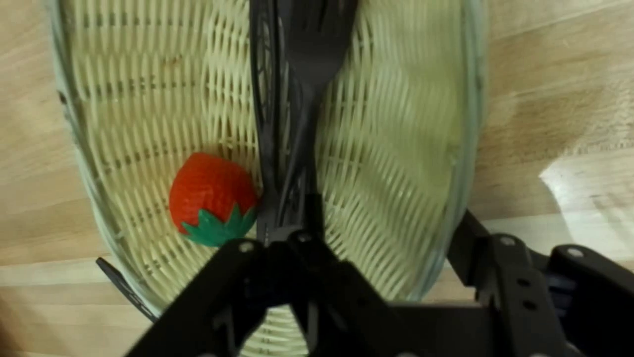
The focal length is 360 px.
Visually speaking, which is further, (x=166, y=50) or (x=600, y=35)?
(x=166, y=50)

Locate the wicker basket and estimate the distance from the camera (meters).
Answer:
[396, 163], 0.158 meters

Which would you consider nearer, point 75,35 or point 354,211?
point 75,35

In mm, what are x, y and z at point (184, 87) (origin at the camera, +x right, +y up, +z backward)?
(-67, 46, -184)

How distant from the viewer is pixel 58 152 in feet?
0.85

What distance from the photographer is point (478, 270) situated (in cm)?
13.3

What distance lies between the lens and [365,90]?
0.16 meters

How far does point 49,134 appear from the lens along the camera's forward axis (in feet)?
0.83

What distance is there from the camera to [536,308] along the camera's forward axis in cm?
8.6

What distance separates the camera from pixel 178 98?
7.25 inches

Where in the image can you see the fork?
(317, 54)

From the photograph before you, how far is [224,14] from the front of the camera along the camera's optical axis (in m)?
0.17

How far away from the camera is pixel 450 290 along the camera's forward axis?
0.19 m

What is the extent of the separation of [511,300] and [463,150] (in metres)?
0.05

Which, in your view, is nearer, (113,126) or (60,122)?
(113,126)

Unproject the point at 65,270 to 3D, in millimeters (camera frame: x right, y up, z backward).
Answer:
(-231, -84, -334)

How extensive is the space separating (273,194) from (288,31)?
3.06 inches

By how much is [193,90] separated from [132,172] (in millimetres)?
52

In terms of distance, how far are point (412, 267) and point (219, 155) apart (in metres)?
0.12
